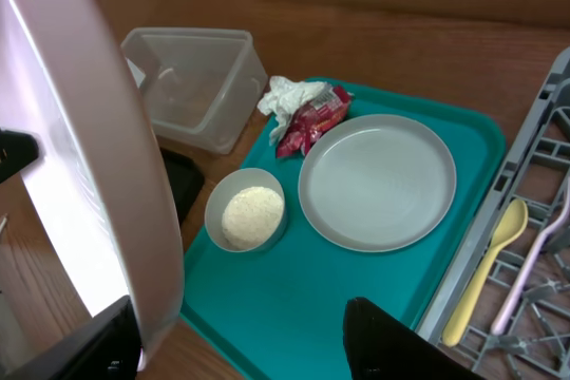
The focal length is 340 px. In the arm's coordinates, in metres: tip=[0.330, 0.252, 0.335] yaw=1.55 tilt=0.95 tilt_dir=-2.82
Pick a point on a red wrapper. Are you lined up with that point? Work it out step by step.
Red wrapper: at (322, 112)
Going straight down, the gripper lands at: (376, 341)
Offset right in the picture ≈ -0.023 m
Offset up in the picture ≈ 0.284 m
Picture right, in the arm's axes = (cos(yaw), sin(yaw)) = (cos(1.55), sin(1.55)) = (0.021, 1.000)
Picture up, in the arm's axes = (-sin(yaw), cos(yaw)) = (-1.000, 0.021)
Move = offset right × picture right + offset up × picture up = -0.023 × (0.021, 1.000) + 0.284 × (-1.000, 0.021) = (-0.284, -0.017) m
New position = tip + move = (0.330, 0.252) + (-0.284, -0.017) = (0.046, 0.235) m
Length of the move = √((-0.284)² + (-0.017)²) = 0.285 m
Lined up (within 0.02 m)? 0.285 ≥ 0.02, so no
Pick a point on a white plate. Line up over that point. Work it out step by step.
White plate: at (378, 177)
Going straight down, the gripper lands at: (376, 341)
Offset right in the picture ≈ 0.031 m
Offset up in the picture ≈ 0.193 m
Picture right, in the arm's axes = (cos(yaw), sin(yaw)) = (cos(1.55), sin(1.55)) = (0.021, 1.000)
Picture up, in the arm's axes = (-sin(yaw), cos(yaw)) = (-1.000, 0.021)
Move = offset right × picture right + offset up × picture up = 0.031 × (0.021, 1.000) + 0.193 × (-1.000, 0.021) = (-0.192, 0.035) m
New position = tip + move = (0.330, 0.252) + (-0.192, 0.035) = (0.138, 0.287) m
Length of the move = √((-0.192)² + 0.035²) = 0.195 m
Lined up already (within 0.02 m)? 0.195 ≥ 0.02, so no
